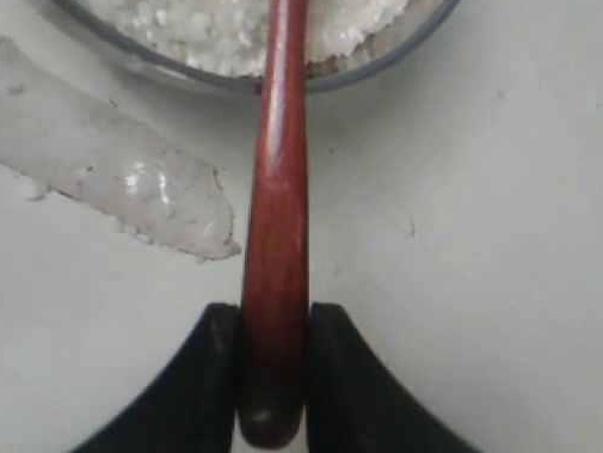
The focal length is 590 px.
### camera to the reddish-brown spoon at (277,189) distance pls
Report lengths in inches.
4 inches

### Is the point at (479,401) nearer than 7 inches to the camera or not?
No

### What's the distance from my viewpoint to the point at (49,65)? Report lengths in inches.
6 inches

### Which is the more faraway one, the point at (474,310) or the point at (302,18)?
The point at (474,310)

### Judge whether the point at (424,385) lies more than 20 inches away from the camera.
No

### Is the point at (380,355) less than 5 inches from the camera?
No

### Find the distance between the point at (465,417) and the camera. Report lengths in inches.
10 inches

